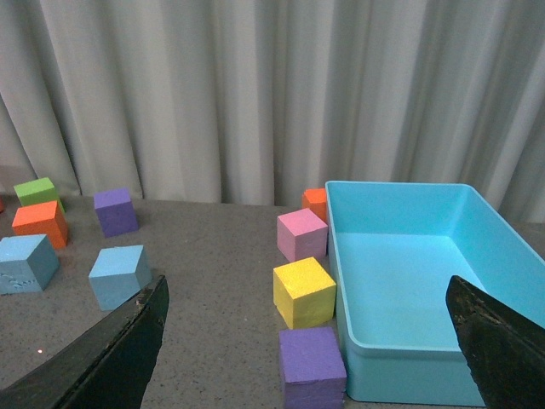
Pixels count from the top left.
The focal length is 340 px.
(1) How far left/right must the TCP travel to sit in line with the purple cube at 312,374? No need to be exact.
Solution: Approximately 3 cm right.
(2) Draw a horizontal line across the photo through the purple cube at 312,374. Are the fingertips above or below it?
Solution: The fingertips appear above the purple cube at 312,374 in the photo.
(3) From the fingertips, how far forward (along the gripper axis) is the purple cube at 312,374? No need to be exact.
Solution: Something like 12 cm.
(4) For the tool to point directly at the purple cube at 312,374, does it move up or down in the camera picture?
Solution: That's a move down.
